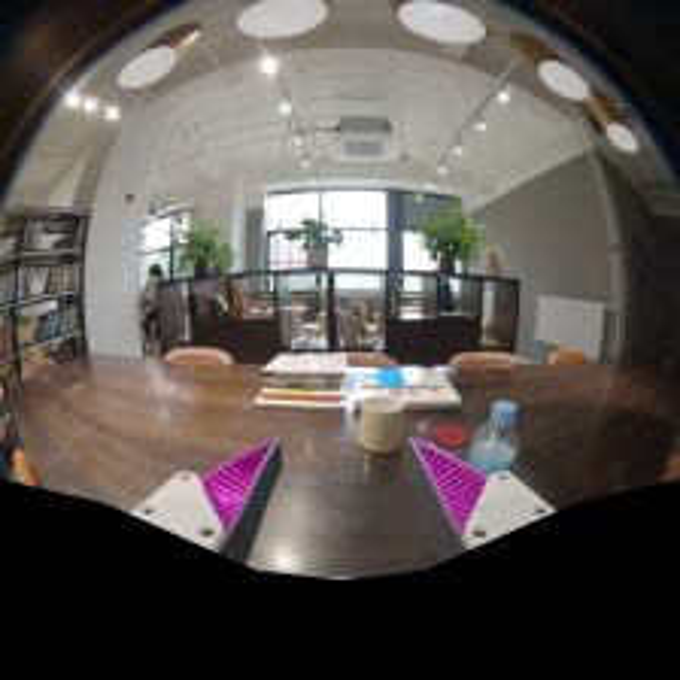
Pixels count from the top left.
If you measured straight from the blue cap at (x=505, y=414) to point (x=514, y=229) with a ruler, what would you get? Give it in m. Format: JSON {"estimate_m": 5.28}
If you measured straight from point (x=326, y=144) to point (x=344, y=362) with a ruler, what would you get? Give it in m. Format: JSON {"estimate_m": 5.44}
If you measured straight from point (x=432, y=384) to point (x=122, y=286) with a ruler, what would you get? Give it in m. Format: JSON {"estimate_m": 3.24}
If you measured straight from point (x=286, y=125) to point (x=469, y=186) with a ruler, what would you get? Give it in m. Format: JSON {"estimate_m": 4.46}
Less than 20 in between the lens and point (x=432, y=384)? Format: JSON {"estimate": false}
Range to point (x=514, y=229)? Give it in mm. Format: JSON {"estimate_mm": 3918}
